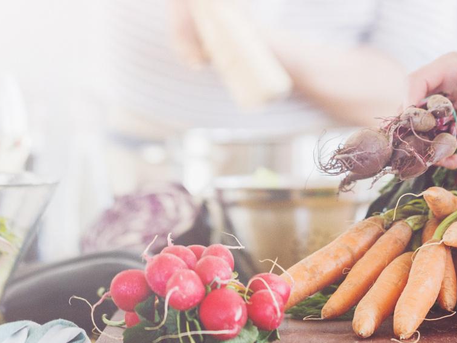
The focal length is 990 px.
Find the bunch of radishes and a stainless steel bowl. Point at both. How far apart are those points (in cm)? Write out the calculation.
Bunch of radishes: pixel (196, 299), depth ≈ 63.5 cm
Stainless steel bowl: pixel (287, 216), depth ≈ 97.2 cm
Offset in the image plane ≈ 5.0 cm
Depth offset = 97.2 - 63.5 = 33.7 cm
Distance = √(offset in the image plane² + depth offset²) = √(5.0² + 33.7²) = 34.1 cm
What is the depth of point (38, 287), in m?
0.88
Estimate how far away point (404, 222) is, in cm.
87.5
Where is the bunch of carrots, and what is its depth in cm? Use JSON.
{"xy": [407, 268], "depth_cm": 82.1}
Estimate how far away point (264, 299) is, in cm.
65.5
